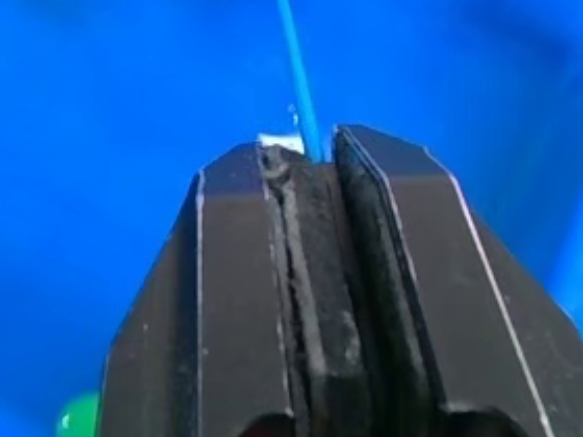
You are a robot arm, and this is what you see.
Q1. How far is the surface at column 213, row 313 to the surface at column 423, row 292 (mm)?
A1. 16 millimeters.

Q2. Would you say the surface at column 213, row 313 lies more than 33 millimeters from where the camera is? True or false?
A2. True.

Q3. Estimate depth: the surface at column 423, row 292. [mm]
A3. 64 millimeters.

Q4. what depth is the surface at column 307, row 302 at
[mm]
A4. 67 millimeters.

